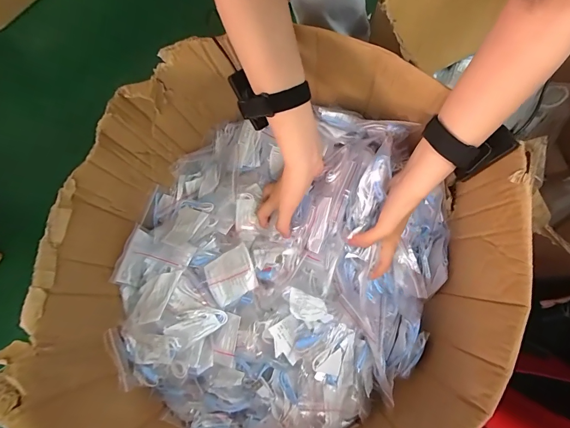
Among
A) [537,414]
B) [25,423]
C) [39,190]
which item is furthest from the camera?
[39,190]

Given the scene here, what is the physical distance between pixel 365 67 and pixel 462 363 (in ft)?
1.223

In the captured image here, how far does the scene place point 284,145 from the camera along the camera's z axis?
39.0 centimetres

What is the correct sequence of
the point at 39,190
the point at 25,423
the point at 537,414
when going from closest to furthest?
the point at 25,423
the point at 537,414
the point at 39,190

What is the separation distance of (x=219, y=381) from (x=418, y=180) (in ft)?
1.228

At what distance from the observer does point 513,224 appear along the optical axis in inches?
13.16

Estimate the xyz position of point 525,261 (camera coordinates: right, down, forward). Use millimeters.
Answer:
(249, 49, 313)

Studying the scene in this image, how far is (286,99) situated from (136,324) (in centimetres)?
38.1

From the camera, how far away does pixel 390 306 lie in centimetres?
46.0

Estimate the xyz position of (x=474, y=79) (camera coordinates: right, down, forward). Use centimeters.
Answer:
(18.5, -13.1, 30.0)

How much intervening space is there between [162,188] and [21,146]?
96.9 cm

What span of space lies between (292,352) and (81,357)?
261 millimetres

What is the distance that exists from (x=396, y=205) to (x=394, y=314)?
177 millimetres

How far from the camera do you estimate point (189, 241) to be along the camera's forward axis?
1.698 ft

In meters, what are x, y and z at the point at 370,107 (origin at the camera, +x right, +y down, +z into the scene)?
(0.127, -0.157, 0.468)

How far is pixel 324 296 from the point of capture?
0.418m

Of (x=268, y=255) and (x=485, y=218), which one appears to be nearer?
(x=485, y=218)

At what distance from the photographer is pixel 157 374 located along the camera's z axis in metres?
0.485

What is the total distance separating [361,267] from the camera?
419 mm

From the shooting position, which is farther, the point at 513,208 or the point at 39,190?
the point at 39,190

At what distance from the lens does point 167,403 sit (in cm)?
49.2

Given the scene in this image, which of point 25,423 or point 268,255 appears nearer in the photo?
point 25,423

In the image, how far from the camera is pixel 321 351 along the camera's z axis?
43.6cm
